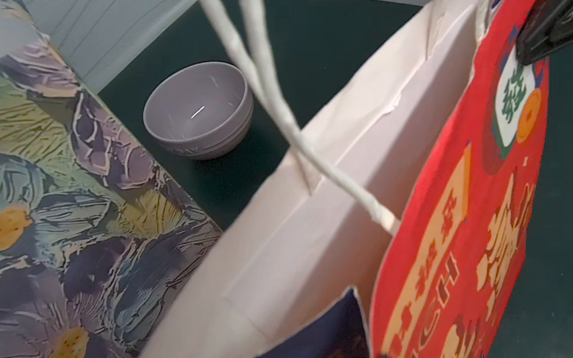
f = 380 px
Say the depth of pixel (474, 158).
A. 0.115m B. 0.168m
A. 0.115m
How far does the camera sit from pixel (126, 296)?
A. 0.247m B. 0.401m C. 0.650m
A. 0.247m
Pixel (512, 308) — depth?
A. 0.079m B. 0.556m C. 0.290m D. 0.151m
C. 0.290m
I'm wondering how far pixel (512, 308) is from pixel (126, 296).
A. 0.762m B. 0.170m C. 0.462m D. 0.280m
D. 0.280m
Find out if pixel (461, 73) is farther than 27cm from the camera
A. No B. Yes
A. No
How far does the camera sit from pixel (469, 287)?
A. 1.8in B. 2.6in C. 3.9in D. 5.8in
D. 5.8in
